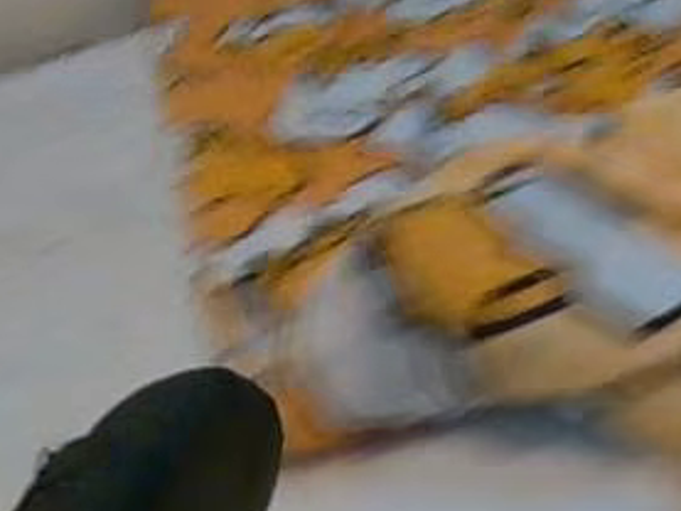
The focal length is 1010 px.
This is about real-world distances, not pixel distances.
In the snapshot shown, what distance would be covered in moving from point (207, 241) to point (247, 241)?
0.034 meters

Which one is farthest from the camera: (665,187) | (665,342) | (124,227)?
(124,227)

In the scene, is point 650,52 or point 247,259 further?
point 650,52

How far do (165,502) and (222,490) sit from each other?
14 millimetres

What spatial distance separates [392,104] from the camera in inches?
31.07

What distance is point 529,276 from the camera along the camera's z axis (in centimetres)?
39.7

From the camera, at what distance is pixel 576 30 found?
2.798 feet

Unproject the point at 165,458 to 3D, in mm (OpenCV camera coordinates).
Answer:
(-13, 16, 82)

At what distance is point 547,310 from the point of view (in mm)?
389

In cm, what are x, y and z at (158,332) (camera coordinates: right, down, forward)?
(-10.1, 4.6, 59.5)

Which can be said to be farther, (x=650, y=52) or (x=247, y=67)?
(x=247, y=67)

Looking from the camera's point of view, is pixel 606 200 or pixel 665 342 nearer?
pixel 665 342

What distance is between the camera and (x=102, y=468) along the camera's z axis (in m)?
0.080

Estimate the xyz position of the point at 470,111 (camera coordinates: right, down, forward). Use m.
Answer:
(0.095, -0.102, 0.734)

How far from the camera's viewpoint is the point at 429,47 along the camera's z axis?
0.898 metres

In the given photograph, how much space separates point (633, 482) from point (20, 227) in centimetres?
54.9

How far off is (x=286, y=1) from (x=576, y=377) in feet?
2.748

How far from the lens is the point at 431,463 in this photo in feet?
1.395

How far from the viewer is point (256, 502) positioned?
0.101 m

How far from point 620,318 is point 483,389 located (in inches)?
2.49

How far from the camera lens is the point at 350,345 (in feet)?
1.418

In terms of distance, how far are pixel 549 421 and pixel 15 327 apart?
0.362 m

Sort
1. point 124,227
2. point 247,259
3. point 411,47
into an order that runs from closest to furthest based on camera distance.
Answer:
point 247,259 < point 124,227 < point 411,47
